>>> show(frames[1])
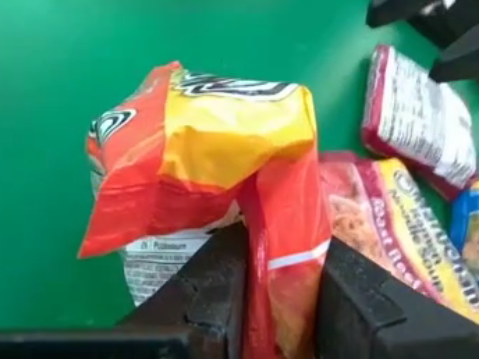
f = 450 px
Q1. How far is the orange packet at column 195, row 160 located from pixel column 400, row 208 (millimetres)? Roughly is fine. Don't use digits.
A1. two hundred forty-six millimetres

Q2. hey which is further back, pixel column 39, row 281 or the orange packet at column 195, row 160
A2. pixel column 39, row 281

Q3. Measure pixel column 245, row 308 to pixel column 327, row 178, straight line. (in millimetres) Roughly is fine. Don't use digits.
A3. two hundred fourteen millimetres

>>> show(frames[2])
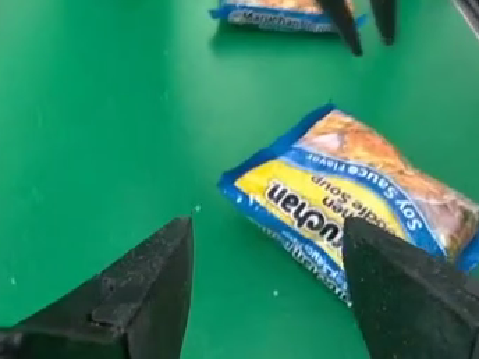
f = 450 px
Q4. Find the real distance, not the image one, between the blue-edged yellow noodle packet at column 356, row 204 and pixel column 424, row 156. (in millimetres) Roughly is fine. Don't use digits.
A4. one hundred six millimetres

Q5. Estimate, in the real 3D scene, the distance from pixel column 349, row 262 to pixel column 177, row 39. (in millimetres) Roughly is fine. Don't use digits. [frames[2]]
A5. three hundred fifty-four millimetres

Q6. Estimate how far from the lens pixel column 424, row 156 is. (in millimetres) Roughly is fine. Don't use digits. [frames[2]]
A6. three hundred forty-five millimetres

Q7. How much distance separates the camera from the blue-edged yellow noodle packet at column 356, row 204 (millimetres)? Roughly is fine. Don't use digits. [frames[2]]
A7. two hundred seventy-two millimetres

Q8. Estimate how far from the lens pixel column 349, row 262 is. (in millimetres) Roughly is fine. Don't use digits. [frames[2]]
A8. one hundred three millimetres

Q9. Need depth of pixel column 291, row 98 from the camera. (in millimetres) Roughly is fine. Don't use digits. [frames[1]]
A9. ninety-one millimetres

